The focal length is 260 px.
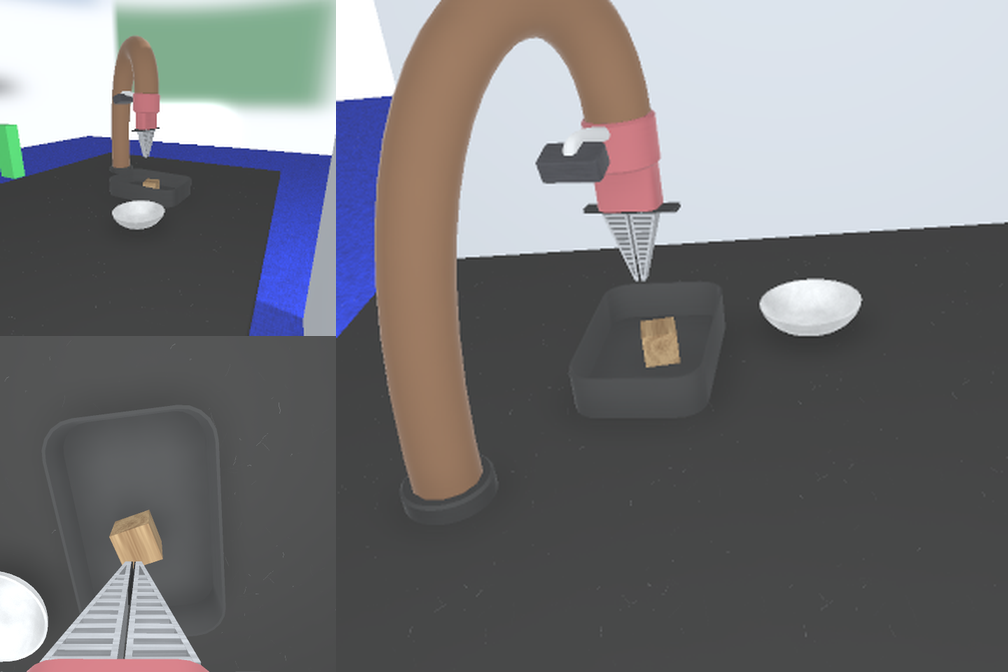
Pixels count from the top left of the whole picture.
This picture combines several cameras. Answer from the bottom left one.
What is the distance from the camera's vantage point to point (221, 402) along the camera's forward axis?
249 millimetres

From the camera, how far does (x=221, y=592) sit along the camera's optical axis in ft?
0.853

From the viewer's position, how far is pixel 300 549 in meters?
0.301

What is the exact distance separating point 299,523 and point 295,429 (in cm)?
10.1

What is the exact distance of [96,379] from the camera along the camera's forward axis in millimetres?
237

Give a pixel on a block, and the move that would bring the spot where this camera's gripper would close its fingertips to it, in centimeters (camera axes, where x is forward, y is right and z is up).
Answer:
(137, 539), offset (7.1, -0.7, 1.0)

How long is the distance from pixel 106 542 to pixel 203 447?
0.474ft

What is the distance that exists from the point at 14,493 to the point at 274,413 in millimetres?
275

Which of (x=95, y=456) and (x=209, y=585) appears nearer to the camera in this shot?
(x=95, y=456)

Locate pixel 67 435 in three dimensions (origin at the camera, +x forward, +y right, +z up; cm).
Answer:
(24.7, -9.8, 6.7)

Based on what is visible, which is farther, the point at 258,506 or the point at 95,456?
the point at 258,506

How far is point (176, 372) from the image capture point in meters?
0.239

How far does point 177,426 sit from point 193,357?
0.061 metres

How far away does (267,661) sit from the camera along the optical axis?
0.349m

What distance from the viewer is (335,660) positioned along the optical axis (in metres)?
0.354

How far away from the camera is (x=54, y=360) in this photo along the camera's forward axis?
0.230 m

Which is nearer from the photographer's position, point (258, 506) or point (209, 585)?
point (258, 506)

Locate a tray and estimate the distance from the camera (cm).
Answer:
(136, 482), 26.5 cm

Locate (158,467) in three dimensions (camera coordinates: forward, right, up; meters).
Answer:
(0.261, -0.010, 0.037)
